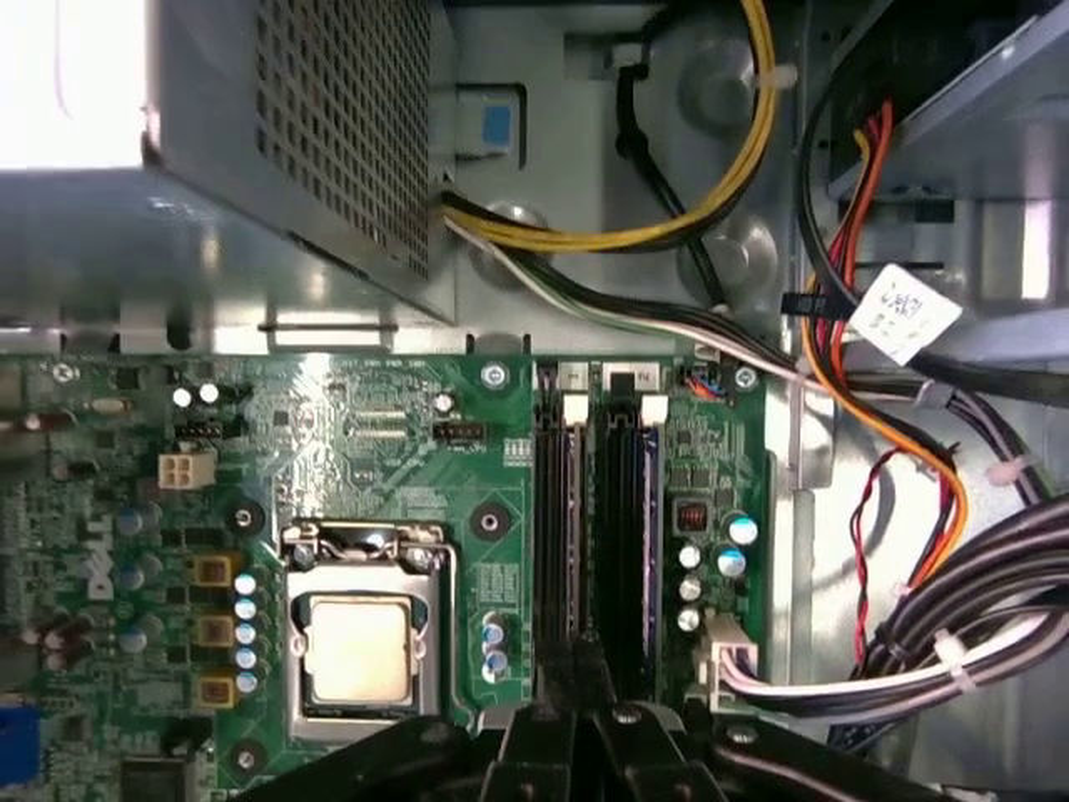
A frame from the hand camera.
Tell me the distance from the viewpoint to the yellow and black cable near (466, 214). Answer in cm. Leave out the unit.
18.0
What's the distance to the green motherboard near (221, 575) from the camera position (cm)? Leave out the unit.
19.5
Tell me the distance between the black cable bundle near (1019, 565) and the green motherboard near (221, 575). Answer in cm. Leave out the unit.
20.0
